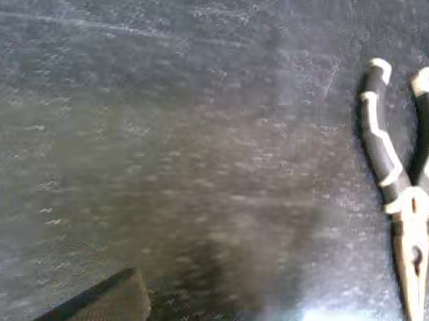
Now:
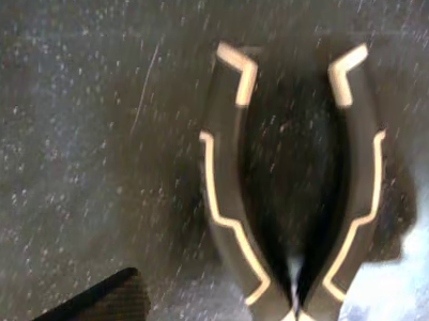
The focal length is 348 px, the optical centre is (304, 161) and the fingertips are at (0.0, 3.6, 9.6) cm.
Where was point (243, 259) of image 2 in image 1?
[386, 155]
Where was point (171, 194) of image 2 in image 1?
[340, 130]
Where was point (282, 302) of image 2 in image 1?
[406, 182]
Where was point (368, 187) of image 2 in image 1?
out of view
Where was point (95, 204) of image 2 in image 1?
[300, 132]
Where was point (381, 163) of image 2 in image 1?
out of view
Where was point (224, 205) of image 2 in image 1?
[379, 125]
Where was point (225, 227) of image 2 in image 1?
[380, 136]
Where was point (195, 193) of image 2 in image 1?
[353, 130]
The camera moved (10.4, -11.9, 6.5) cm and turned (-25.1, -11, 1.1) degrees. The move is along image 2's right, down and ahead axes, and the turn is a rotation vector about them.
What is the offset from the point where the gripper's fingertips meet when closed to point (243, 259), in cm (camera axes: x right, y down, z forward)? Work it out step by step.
In image 1: (386, 155)
Lens distortion: small
Corrected for the turn = (386, 155) rotated by (25.1, 11, -1.1) degrees = (475, -19)
Disparity in y = -19 - 259 = -278 px
Pixels from centre = -19 - 161 = -180 px
Depth = (focal length × move down - pixels from centre × move ahead) / disparity = (348 × (-11.9) - (-180) × 6.5) / (-278) = (-4141.2 - (-1170)) / (-278) = -2971.2 / (-278) = 10.7 cm
Right of the camera = (x - centre x) × depth / focal length = (243 - 304) × 10.7 / 348 = -1.9 cm
Down from the camera = (y - centre y) × depth / focal length = (259 - 161) × 10.7 / 348 = 3.0 cm
Offset = (right, down, depth) - fingertips = (-1.9, 3.0, 10.7) - (0.0, 3.6, 9.6) = (-1.9, -0.6, 1.1) cm
Between the fingers? maybe
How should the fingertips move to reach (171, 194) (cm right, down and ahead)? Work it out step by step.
In image 1: (340, 130)
Lens distortion: small
Corrected for the turn = (340, 130) rotated by (25.1, 11, -1.1) degrees = (420, -49)
Disparity in x = 420 - 171 = 249 px
Pixels from centre = 420 - 304 = 116 px
Depth = (focal length × move right - pixels from centre × move ahead) / disparity = (348 × 10.4 - 116 × 6.5) / 249 = (3619.2 - 754) / 249 = 2865.2 / 249 = 11.5 cm
Right of the camera = (x - centre x) × depth / focal length = (171 - 304) × 11.5 / 348 = -4.4 cm
Down from the camera = (y - centre y) × depth / focal length = (194 - 161) × 11.5 / 348 = 1.1 cm
Offset = (right, down, depth) - fingertips = (-4.4, 1.1, 11.5) - (0.0, 3.6, 9.6) = (-4.4, -2.5, 1.9) cm
Between the fingers? no
